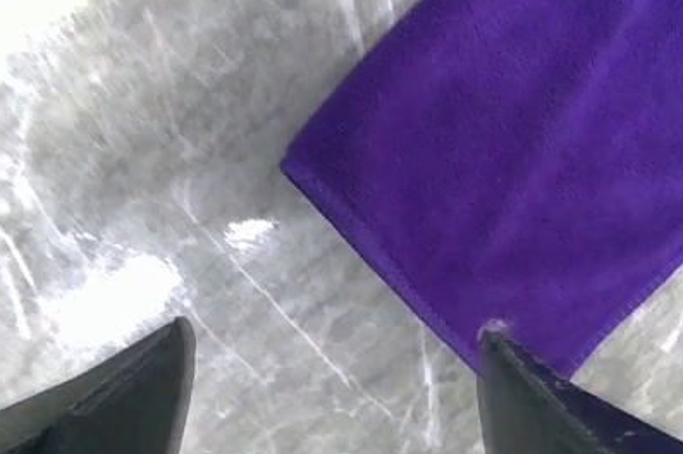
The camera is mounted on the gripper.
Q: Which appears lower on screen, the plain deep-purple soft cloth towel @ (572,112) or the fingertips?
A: In the photo, the fingertips appear lower than the plain deep-purple soft cloth towel @ (572,112).
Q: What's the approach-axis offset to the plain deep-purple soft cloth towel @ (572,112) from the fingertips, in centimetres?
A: Around 11.3 cm to go.
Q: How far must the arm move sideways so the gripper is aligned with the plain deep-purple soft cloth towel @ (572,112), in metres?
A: 0.080 m to the right, approximately.
